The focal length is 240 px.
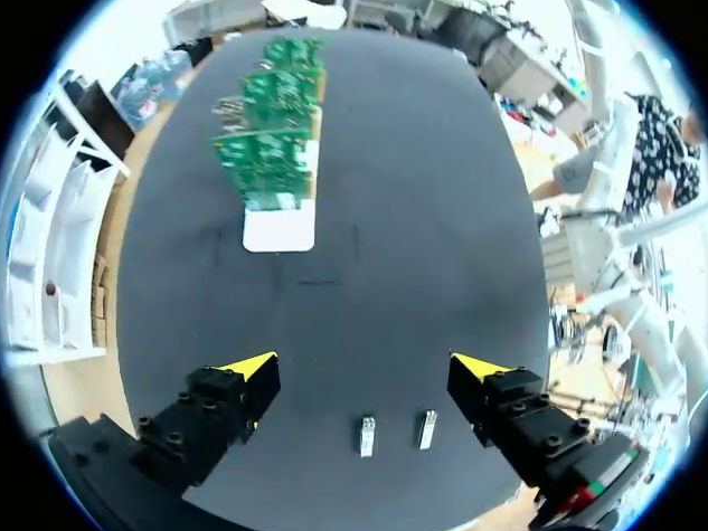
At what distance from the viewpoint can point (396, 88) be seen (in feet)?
1.127

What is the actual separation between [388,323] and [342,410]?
116 millimetres

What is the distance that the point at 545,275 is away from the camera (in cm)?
31.1

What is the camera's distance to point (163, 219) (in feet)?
0.788

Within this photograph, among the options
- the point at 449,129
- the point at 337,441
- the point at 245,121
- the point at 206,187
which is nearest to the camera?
the point at 245,121

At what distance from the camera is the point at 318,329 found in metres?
0.247

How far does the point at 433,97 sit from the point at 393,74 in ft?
0.317

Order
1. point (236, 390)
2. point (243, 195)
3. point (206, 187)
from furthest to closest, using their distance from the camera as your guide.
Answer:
point (206, 187)
point (243, 195)
point (236, 390)

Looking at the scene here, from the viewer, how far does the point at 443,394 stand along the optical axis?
9.87 inches

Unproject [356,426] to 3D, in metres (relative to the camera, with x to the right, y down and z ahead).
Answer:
(0.001, 0.188, 0.229)

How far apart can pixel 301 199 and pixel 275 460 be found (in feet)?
0.997

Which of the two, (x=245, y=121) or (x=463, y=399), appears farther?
(x=245, y=121)

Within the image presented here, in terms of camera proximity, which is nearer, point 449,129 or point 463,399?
point 463,399

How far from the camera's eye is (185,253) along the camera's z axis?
238mm

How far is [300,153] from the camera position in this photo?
14.4 centimetres

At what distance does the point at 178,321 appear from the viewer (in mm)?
221

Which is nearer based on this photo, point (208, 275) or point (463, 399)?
point (463, 399)

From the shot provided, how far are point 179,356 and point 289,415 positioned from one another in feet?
0.498

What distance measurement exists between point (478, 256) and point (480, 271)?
0.067 feet

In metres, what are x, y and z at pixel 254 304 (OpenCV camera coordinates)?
(-0.110, 0.043, 0.241)

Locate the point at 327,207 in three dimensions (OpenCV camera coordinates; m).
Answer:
(-0.032, -0.070, 0.275)

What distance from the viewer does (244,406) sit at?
0.066 metres

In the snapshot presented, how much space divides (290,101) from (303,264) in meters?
0.171
